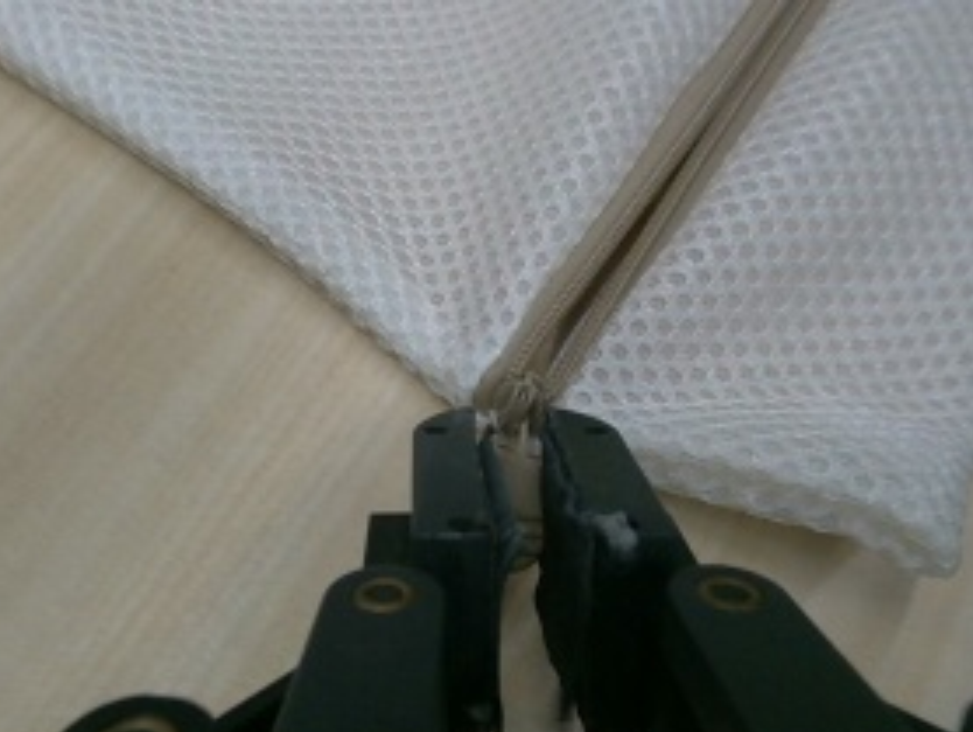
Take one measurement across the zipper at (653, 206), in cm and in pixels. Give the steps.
Real size ≈ 1.3 cm
Edges: (621, 184), (681, 226)
Size in pixels = √((681 - 621)² + (226 - 184)²) = 73 px
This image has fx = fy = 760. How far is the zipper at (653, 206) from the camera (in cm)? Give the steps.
Depth = focal length · real size / size in pixels = 760 · 1.3 / 73 = 13.5 cm
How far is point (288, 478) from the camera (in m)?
0.138
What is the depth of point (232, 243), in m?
0.151
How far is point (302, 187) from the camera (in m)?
0.150
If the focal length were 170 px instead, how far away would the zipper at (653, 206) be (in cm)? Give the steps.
Depth = focal length · real size / size in pixels = 170 · 1.3 / 73 = 3.0 cm
